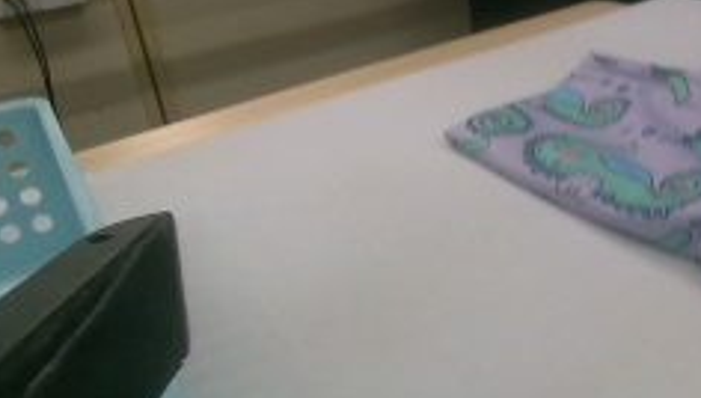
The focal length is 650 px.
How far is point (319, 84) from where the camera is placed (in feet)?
1.978

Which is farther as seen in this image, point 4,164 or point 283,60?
point 283,60

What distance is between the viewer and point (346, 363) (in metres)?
0.253

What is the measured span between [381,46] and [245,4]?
1.400ft

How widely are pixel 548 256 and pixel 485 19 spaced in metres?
1.329

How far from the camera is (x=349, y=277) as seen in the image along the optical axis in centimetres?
30.1

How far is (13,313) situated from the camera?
0.071 metres

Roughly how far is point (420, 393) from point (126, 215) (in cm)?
21.9

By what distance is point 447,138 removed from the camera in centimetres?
40.7

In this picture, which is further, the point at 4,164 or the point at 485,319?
the point at 4,164

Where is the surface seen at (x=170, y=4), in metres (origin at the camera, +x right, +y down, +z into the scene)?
(-0.398, -0.436, 1.480)

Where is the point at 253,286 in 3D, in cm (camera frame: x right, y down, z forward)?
(-4.4, 4.1, 30.5)

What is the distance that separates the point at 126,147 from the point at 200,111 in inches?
43.72

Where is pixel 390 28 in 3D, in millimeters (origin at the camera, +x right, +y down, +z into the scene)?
(118, -485, 1821)

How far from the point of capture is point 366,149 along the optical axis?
1.370 ft

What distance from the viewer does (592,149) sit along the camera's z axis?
35.4cm

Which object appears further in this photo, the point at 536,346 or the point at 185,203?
the point at 185,203

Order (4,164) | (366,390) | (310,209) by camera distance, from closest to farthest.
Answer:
(366,390)
(4,164)
(310,209)

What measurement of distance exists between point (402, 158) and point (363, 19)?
1440 mm

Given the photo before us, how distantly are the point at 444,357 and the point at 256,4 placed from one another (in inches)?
57.72

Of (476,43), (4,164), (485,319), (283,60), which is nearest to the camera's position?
(485,319)

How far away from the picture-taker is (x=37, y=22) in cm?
133.5

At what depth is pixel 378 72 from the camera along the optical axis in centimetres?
61.1
